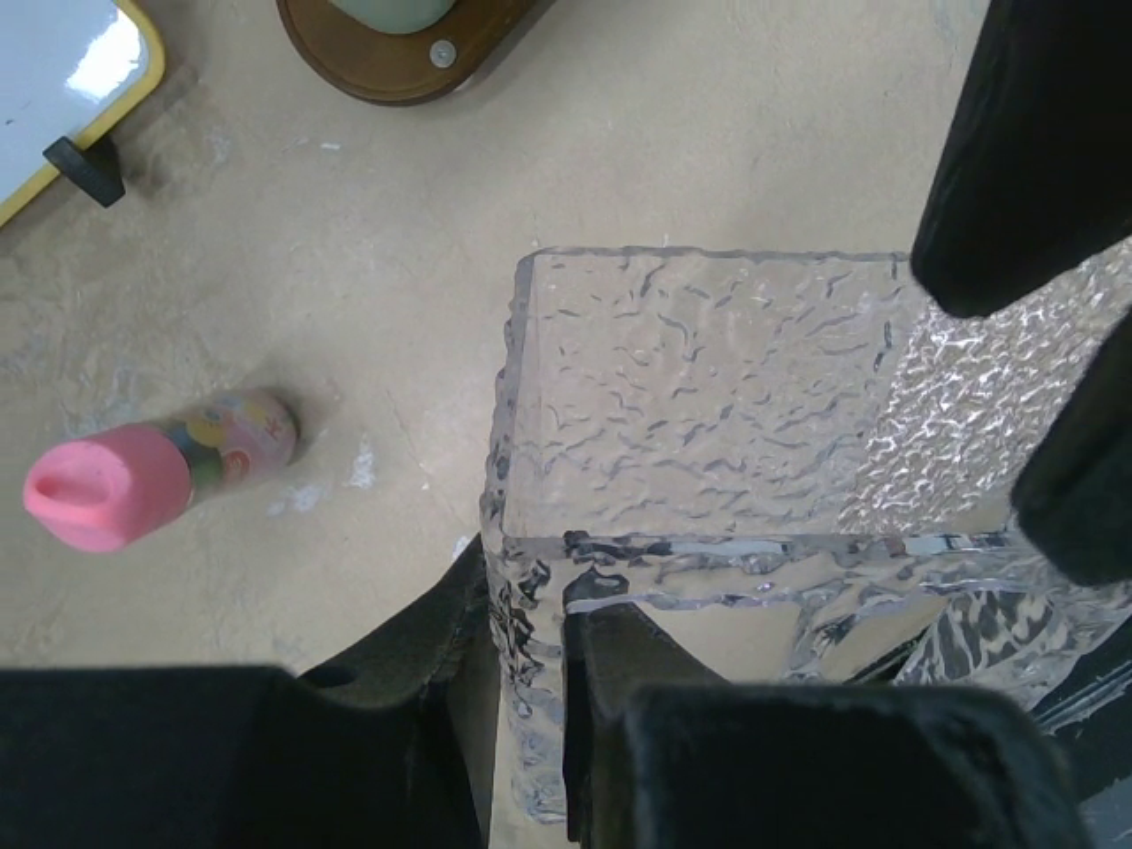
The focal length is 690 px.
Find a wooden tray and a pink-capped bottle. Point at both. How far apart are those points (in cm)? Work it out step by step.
Wooden tray: pixel (354, 64), depth ~ 29.6 cm
Pink-capped bottle: pixel (151, 474), depth ~ 24.6 cm
Difference across the image ~ 18.4 cm
Depth difference = 29.6 - 24.6 = 5.0 cm
Straight-line distance = sqrt(difference across the image**2 + depth difference**2) = sqrt(18.4**2 + 5.0**2) = 19.1 cm
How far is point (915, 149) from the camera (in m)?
0.309
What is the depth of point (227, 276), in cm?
34.6
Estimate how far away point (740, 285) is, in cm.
15.5
